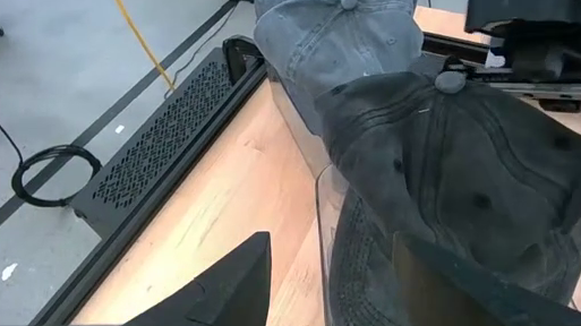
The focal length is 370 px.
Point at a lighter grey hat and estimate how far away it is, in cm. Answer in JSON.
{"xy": [342, 34], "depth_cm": 35.3}
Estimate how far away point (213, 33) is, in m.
2.177
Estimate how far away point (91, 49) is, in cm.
215.7
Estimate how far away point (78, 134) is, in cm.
172.7
